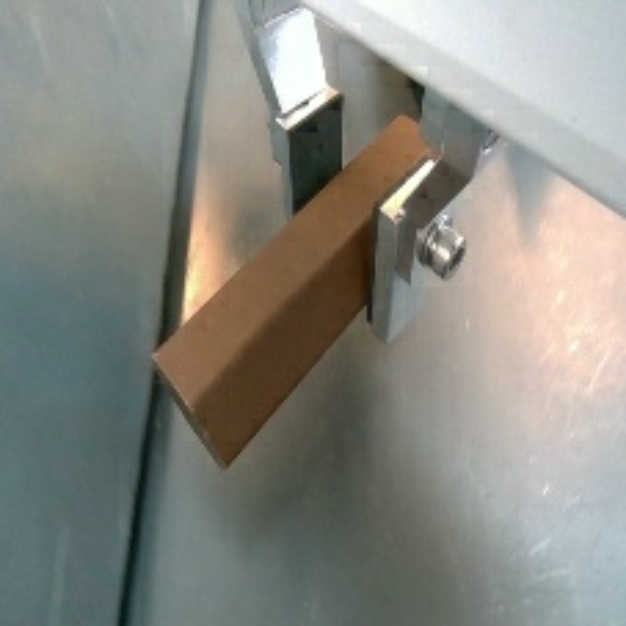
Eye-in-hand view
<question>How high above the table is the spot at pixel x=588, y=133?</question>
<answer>roughly 114 mm</answer>
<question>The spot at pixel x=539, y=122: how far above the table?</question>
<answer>roughly 112 mm</answer>
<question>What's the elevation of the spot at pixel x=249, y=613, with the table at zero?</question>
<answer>roughly 0 mm</answer>
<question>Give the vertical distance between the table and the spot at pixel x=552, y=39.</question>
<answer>roughly 119 mm</answer>
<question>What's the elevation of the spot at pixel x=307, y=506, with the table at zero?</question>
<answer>roughly 0 mm</answer>
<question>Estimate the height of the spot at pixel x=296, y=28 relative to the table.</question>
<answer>roughly 90 mm</answer>
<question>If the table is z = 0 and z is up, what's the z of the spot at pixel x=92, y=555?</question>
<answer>roughly 17 mm</answer>
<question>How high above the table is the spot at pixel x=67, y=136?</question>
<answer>roughly 44 mm</answer>
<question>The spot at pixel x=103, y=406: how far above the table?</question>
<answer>roughly 20 mm</answer>
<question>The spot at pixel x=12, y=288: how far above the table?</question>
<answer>roughly 45 mm</answer>
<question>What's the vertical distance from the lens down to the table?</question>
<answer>roughly 149 mm</answer>
